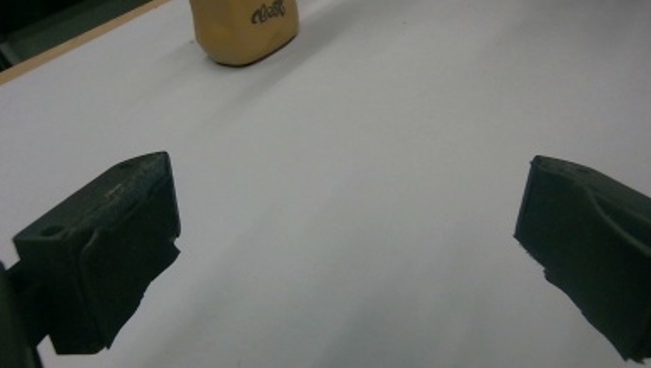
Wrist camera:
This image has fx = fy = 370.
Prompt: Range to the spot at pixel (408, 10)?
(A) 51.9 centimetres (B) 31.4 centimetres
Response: (B)

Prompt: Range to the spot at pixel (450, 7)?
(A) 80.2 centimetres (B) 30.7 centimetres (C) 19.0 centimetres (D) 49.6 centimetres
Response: (B)

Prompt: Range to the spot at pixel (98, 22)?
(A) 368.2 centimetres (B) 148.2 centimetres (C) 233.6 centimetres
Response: (B)

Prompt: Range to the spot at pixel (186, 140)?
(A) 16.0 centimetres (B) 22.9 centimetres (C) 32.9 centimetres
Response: (B)

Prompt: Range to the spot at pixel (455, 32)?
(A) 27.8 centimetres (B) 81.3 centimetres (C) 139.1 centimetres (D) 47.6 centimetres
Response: (A)

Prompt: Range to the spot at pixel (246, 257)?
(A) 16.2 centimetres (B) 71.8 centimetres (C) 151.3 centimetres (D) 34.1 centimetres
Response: (A)

